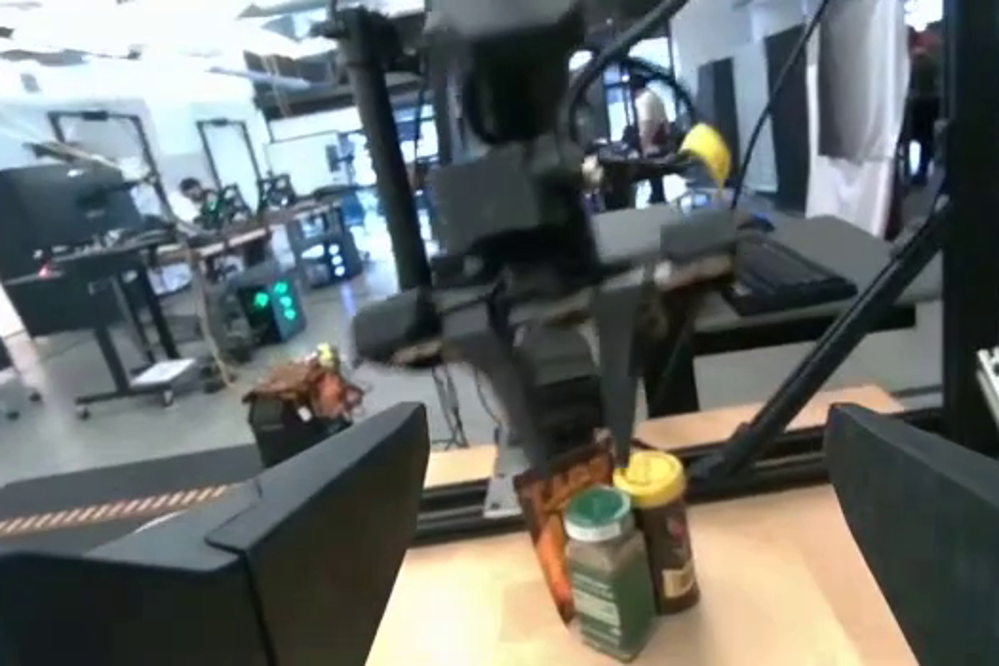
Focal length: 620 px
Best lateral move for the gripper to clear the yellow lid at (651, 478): left.
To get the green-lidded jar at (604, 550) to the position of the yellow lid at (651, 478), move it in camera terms 3.4 centimeters to the right, 3.7 centimeters up and 3.3 centimeters forward.
